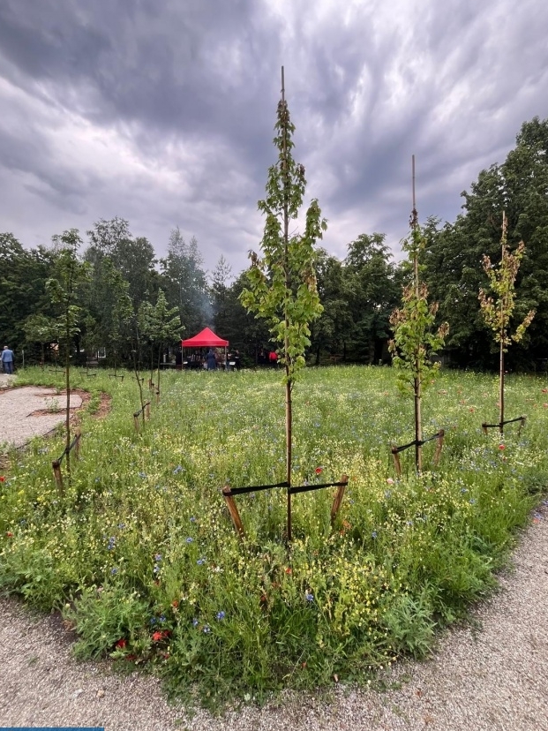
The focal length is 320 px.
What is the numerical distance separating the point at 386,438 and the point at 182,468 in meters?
3.54

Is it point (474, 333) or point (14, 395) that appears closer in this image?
point (14, 395)

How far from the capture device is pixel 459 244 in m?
17.5

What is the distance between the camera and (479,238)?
15.9m

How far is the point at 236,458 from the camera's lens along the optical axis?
460cm

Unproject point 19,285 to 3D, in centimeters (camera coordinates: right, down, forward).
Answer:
(-2648, -835, 3265)

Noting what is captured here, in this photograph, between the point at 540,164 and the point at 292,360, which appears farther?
the point at 540,164

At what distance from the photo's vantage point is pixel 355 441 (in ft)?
17.8

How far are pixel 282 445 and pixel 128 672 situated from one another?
3.44m

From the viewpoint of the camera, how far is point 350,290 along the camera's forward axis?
26.3 m

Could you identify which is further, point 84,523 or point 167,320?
point 167,320

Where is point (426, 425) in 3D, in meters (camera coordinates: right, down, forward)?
(3.03, 1.18, 6.28)

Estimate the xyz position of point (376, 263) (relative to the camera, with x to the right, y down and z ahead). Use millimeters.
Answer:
(9504, -9505, 29239)

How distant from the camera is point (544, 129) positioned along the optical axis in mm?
17954

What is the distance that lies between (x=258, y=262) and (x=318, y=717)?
2.96 meters

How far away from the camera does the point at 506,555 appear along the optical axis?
2946 millimetres

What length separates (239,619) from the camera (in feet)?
7.04

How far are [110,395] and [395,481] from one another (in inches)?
412

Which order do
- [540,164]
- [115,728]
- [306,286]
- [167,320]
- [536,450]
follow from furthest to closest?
[540,164]
[167,320]
[536,450]
[306,286]
[115,728]

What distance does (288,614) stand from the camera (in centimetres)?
224

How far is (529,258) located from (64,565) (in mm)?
20207

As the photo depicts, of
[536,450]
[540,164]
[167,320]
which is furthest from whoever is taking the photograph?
[540,164]

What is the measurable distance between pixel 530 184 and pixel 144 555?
21.5 m
